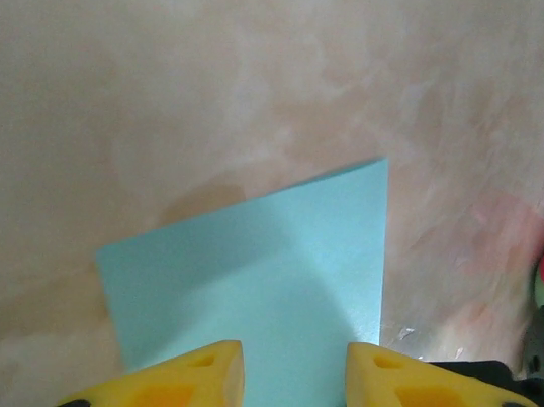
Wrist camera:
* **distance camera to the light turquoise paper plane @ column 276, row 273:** 0.118 metres
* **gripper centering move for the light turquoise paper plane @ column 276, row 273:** left 0.006 metres; up 0.005 metres
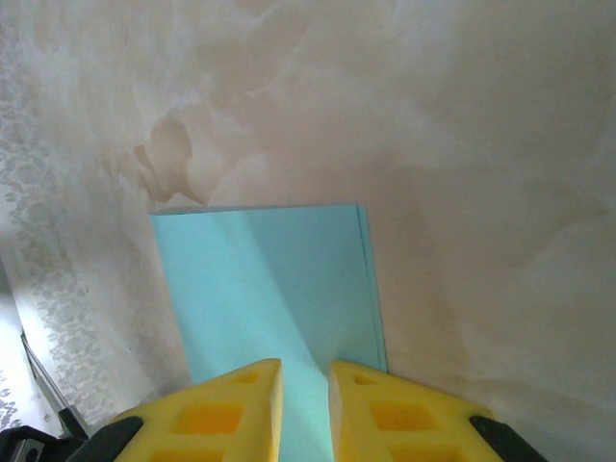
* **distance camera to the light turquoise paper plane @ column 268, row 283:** 0.101 metres
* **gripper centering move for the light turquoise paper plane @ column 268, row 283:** left 0.011 metres; up 0.017 metres
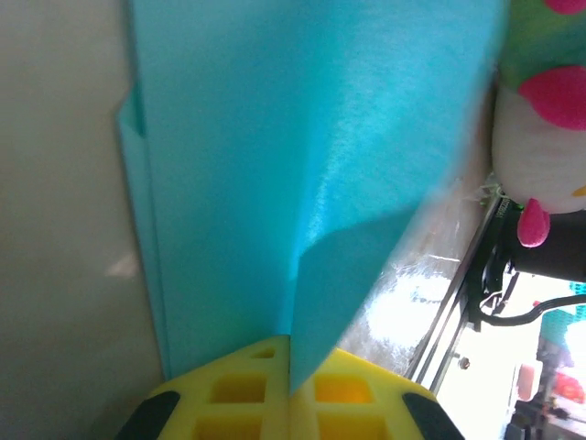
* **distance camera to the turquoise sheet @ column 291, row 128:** 0.086 metres
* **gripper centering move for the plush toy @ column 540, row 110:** right 0.145 metres; up 0.040 metres
